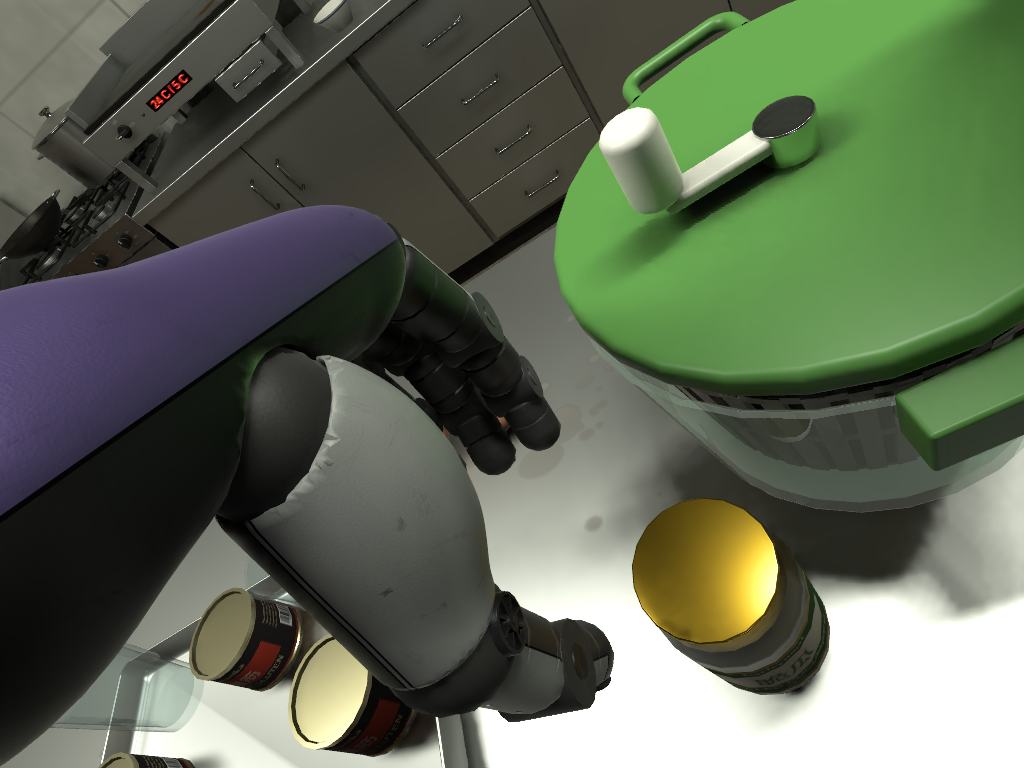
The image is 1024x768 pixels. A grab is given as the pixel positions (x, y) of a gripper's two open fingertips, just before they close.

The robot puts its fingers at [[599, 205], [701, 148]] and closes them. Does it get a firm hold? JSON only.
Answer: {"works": true}

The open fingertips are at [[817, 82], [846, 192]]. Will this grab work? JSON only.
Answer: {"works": false, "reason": "slips"}

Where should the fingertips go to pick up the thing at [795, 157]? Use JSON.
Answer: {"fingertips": [[712, 141], [782, 203]]}

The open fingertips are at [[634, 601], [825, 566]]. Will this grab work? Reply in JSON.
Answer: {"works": true}

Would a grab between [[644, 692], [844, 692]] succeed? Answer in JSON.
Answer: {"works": false, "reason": "slips"}

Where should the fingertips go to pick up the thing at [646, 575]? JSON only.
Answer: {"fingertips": [[655, 656], [793, 523]]}

